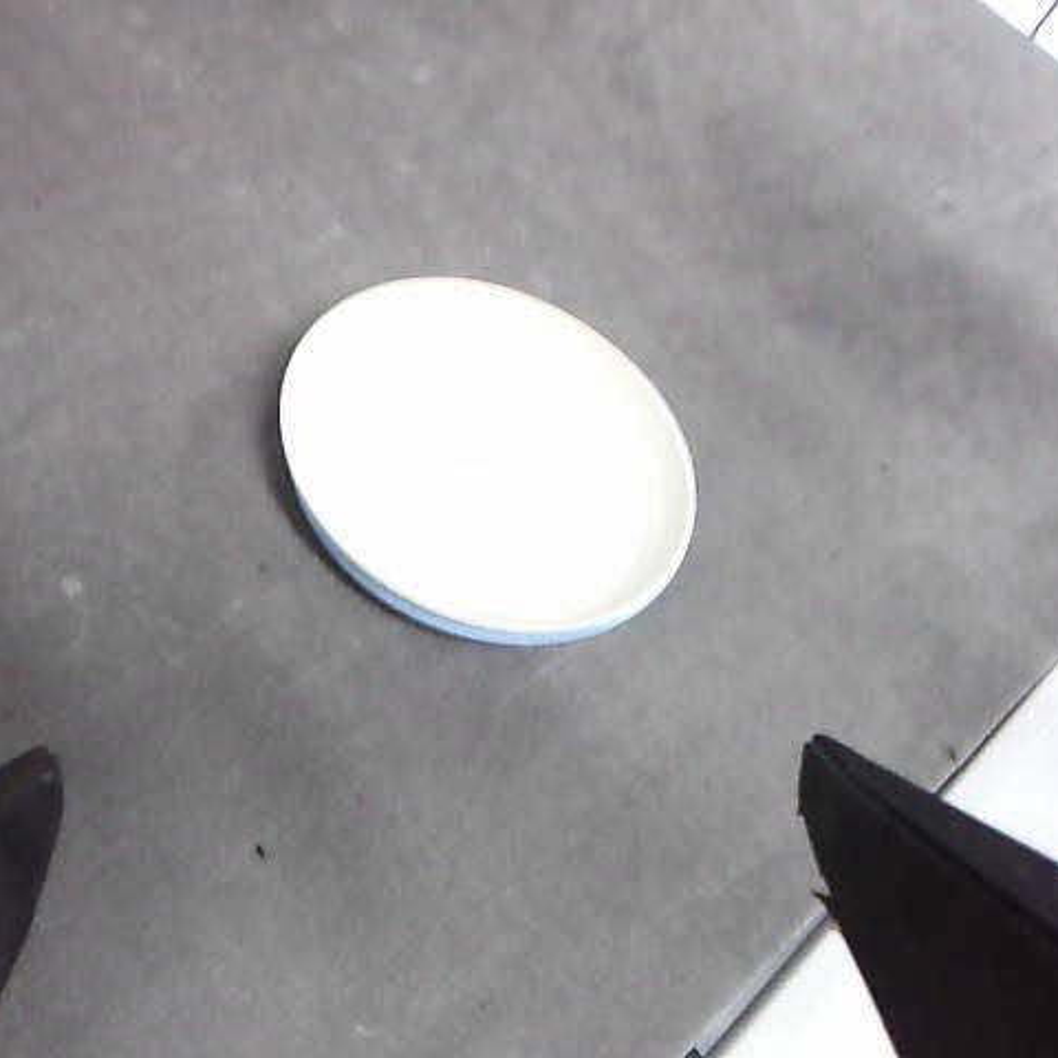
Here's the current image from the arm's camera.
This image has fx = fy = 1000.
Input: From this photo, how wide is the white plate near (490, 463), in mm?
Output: 203 mm.
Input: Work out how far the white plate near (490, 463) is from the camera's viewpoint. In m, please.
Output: 0.492 m.
